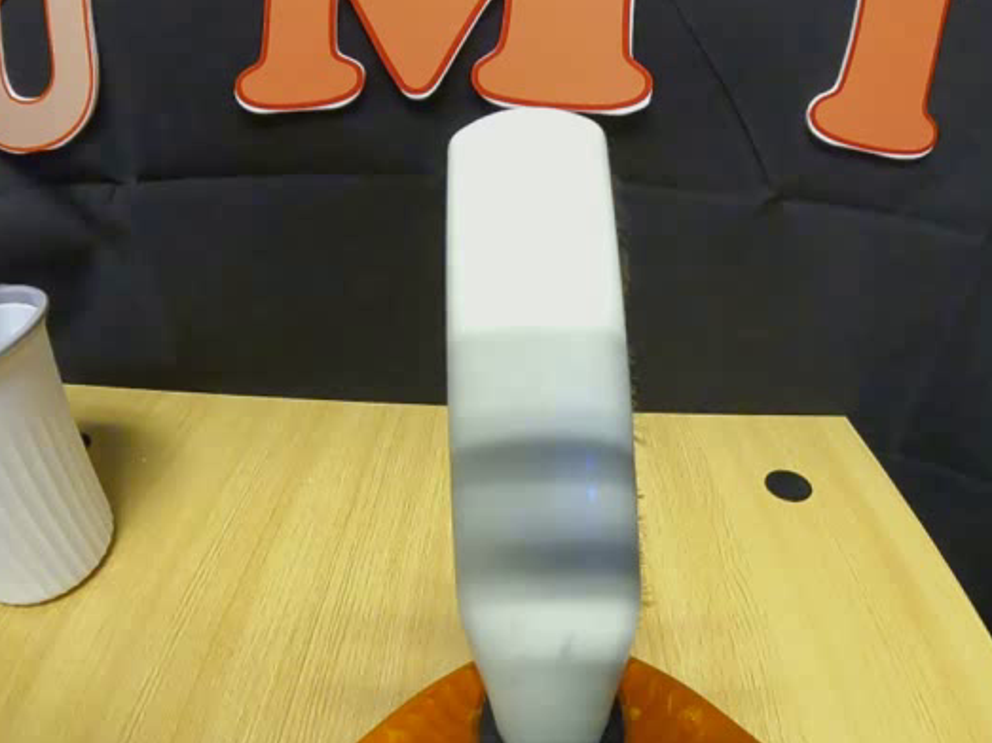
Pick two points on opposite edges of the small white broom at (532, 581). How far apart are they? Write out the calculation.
Actual span ≈ 3.3 cm
Edge pixels: (458, 586), (640, 576)
Apparent span = √((640 - 458)² + (586 - 576)²) = 182 px
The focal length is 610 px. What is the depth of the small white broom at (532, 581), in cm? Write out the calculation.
Depth = focal length · actual span / apparent span = 610 · 3.3 / 182 = 11.1 cm
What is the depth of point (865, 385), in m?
0.584
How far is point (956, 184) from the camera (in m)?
0.461
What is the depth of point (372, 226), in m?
0.516
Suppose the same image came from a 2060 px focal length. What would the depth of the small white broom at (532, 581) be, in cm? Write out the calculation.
Depth = focal length · actual span / apparent span = 2060 · 3.3 / 182 = 37.4 cm
